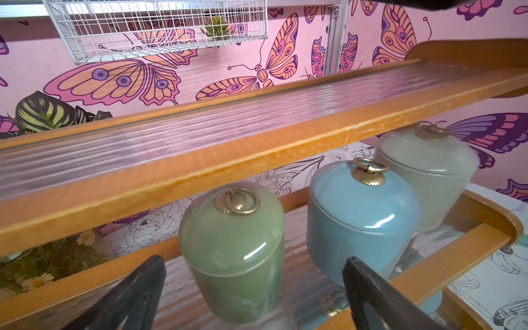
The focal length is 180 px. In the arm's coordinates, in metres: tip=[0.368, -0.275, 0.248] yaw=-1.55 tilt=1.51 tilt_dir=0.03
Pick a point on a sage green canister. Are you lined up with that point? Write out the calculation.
Sage green canister: at (231, 227)
Where the gripper would land, going straight down: (255, 266)
Error right in the image ≈ -0.015 m
Error up in the image ≈ 0.023 m
Image right, in the arm's axes = (cos(yaw), sin(yaw)) = (cos(-1.55), sin(-1.55)) = (0.021, -1.000)
Image up, in the arm's axes = (-sin(yaw), cos(yaw)) = (1.000, 0.021)
Move = error right * image right + error up * image up = -0.015 * (0.021, -1.000) + 0.023 * (1.000, 0.021) = (0.023, 0.015) m
New position = tip + move = (0.368, -0.275) + (0.023, 0.015) = (0.391, -0.260) m
Distance to move = sqrt(0.023^2 + 0.015^2) = 0.027 m
Lined up (within 0.02 m)? 0.027 >= 0.02, so no
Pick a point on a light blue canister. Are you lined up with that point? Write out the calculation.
Light blue canister: at (363, 204)
Where the gripper would land, going straight down: (255, 266)
Error right in the image ≈ 0.074 m
Error up in the image ≈ 0.037 m
Image right, in the arm's axes = (cos(yaw), sin(yaw)) = (cos(-1.55), sin(-1.55)) = (0.021, -1.000)
Image up, in the arm's axes = (-sin(yaw), cos(yaw)) = (1.000, 0.021)
Move = error right * image right + error up * image up = 0.074 * (0.021, -1.000) + 0.037 * (1.000, 0.021) = (0.039, -0.073) m
New position = tip + move = (0.368, -0.275) + (0.039, -0.073) = (0.407, -0.348) m
Distance to move = sqrt(0.039^2 + (-0.073)^2) = 0.083 m
Lined up (within 0.02 m)? 0.083 >= 0.02, so no
